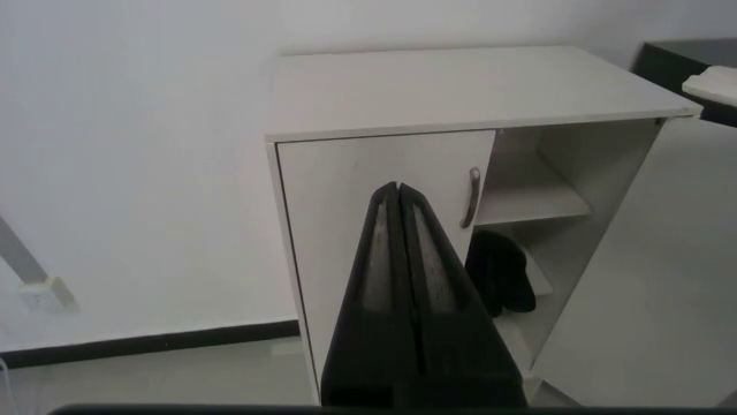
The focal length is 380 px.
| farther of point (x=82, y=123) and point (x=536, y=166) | Point (x=536, y=166). |
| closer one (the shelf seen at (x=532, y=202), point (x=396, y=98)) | Point (x=396, y=98). |
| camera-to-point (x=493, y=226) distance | 85cm. |
